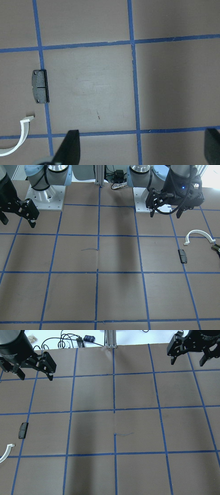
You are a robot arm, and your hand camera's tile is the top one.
<question>What size is the black block @ column 40, row 85 along its longest edge, in inches?</question>
<answer>3.5 in</answer>
<question>I'd like to know the width of the black block @ column 40, row 85. [inches]</question>
<answer>1.5 in</answer>
<question>Depth reading at the black block @ column 40, row 85, in inches?</question>
<answer>20.9 in</answer>
